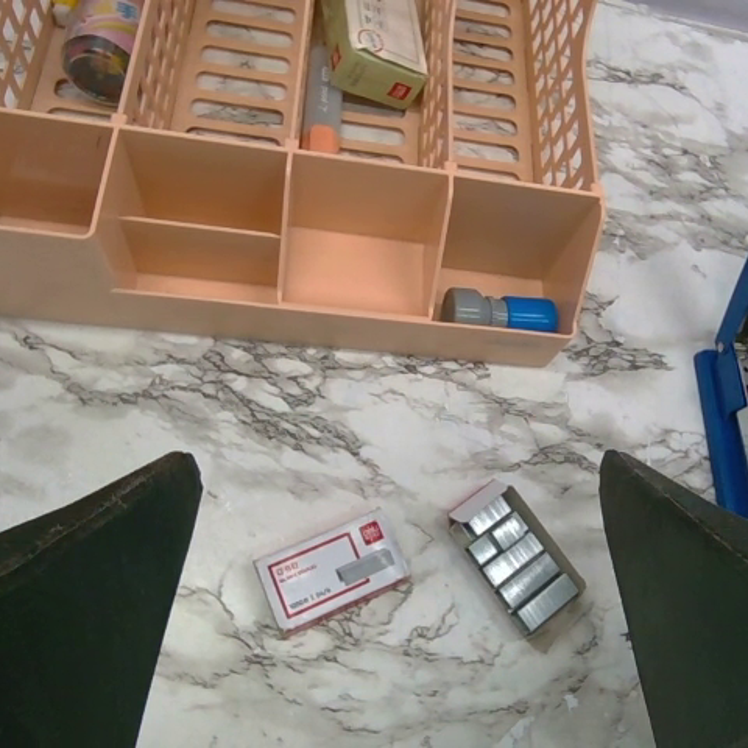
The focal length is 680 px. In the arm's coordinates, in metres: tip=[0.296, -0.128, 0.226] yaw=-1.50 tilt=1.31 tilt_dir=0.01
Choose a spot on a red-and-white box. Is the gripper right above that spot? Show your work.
Red-and-white box: pixel (338, 568)
Going straight down, the gripper lands at: (323, 587)
Error right in the picture ≈ 0.007 m
Error up in the picture ≈ 0.010 m
Picture right, in the arm's axes = (cos(yaw), sin(yaw)) = (cos(-1.50), sin(-1.50)) = (0.071, -0.997)
Picture up, in the arm's axes = (-sin(yaw), cos(yaw)) = (0.997, 0.071)
Move = error right · picture right + error up · picture up = 0.007 · (0.071, -0.997) + 0.010 · (0.997, 0.071) = (0.010, -0.006) m
Target = tip + move = (0.296, -0.128) + (0.010, -0.006) = (0.306, -0.134) m
Length of the move = √(0.010² + (-0.006)²) = 0.012 m
Lined up (within 0.02 m)? 0.012 < 0.02, so yes
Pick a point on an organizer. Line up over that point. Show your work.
Organizer: pixel (246, 248)
Going straight down, the gripper lands at: (323, 587)
Error right in the picture ≈ -0.052 m
Error up in the picture ≈ 0.164 m
Picture right, in the arm's axes = (cos(yaw), sin(yaw)) = (cos(-1.50), sin(-1.50)) = (0.071, -0.997)
Picture up, in the arm's axes = (-sin(yaw), cos(yaw)) = (0.997, 0.071)
Move = error right · picture right + error up · picture up = -0.052 · (0.071, -0.997) + 0.164 · (0.997, 0.071) = (0.160, 0.063) m
Target = tip + move = (0.296, -0.128) + (0.160, 0.063) = (0.456, -0.065) m
Length of the move = √(0.160² + 0.063²) = 0.172 m
Lined up to begin with (within 0.02 m)? 0.172 ≥ 0.02, so no
